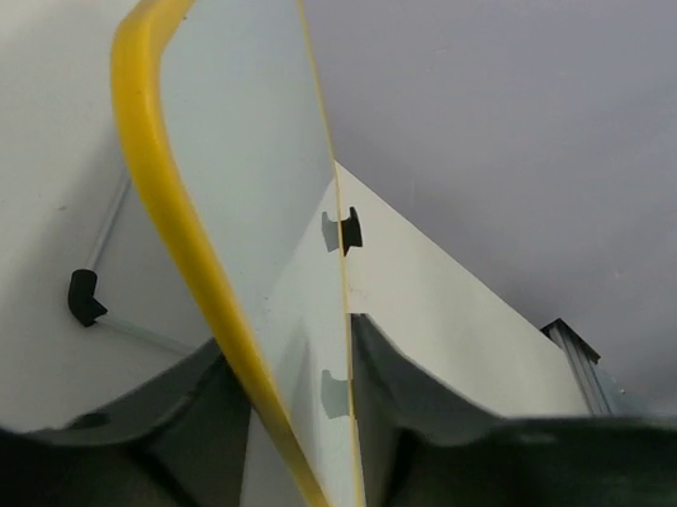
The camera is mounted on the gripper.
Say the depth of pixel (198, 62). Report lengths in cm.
9.2cm
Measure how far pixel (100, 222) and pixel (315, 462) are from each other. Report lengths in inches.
7.0in
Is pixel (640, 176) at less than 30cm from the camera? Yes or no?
no
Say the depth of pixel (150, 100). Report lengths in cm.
6.6cm
